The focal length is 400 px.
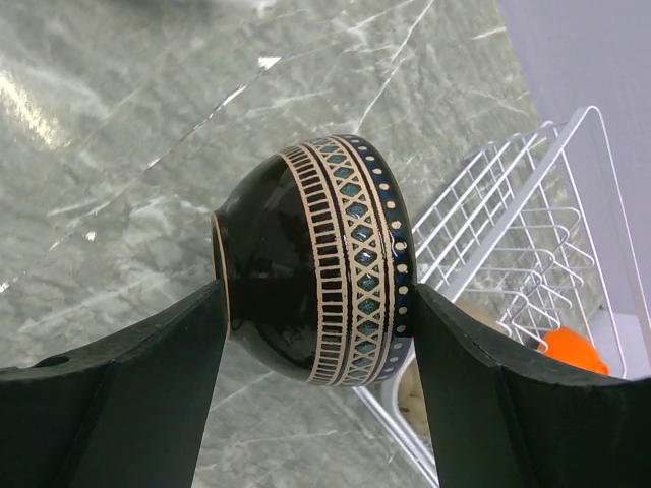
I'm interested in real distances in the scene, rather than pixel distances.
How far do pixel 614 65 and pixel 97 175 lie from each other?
1.584ft

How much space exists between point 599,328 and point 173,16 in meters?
0.748

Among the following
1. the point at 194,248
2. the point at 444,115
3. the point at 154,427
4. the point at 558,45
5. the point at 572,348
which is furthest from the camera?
the point at 572,348

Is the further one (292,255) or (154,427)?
(292,255)

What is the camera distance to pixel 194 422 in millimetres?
115

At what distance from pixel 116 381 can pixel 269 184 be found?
9.1 cm

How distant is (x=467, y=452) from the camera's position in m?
0.086

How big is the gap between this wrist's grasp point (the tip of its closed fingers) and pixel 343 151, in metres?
0.053

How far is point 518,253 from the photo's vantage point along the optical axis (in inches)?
19.37

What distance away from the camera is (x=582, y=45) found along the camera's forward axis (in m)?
0.413

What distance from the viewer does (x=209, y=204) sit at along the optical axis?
264 millimetres

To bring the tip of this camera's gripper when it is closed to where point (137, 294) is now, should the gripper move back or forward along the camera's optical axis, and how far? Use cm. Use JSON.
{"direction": "forward", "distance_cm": 9.3}

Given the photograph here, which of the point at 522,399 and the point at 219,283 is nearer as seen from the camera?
the point at 522,399

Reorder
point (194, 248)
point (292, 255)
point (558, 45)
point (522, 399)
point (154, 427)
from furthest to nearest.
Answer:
point (558, 45), point (194, 248), point (292, 255), point (154, 427), point (522, 399)

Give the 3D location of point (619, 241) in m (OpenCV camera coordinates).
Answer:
(0.403, 0.000, 0.557)

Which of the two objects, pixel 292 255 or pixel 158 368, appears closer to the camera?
pixel 158 368

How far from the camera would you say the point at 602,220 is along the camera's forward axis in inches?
21.67

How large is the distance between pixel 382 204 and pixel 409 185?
0.241 m

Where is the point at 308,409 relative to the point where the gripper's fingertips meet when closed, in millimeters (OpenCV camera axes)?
(-15, 118, 174)

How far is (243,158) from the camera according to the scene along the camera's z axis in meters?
0.276

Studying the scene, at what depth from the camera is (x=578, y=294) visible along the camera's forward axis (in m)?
0.597

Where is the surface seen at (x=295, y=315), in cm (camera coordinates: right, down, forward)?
(-1.3, 2.5, 13.7)

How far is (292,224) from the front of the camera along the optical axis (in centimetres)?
13.9

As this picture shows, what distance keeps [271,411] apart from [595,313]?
59.1 cm

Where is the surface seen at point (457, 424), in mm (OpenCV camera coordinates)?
(29, 43, 94)

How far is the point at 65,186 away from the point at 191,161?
71 millimetres

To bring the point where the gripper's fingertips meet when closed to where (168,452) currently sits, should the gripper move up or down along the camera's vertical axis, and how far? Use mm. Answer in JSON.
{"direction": "down", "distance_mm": 33}
